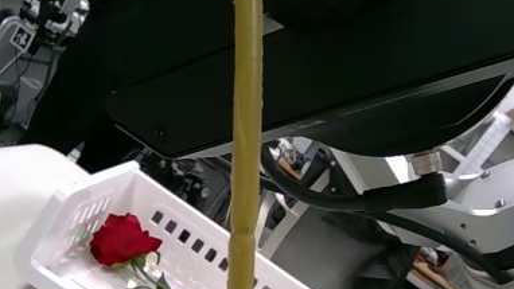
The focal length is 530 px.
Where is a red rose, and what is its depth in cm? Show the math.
Pixel: (117, 238)
Edges: (104, 264), (141, 224)
Size in the image = sqrt((141 - 104)^2 + (264 - 224)^2) = 54 px
Actual size: about 7.3 cm
Depth = focal length * actual size / size in the image = 530 * 7.3 / 54 = 71.6 cm
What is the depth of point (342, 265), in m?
2.092
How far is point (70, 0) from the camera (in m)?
2.113
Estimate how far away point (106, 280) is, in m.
0.692
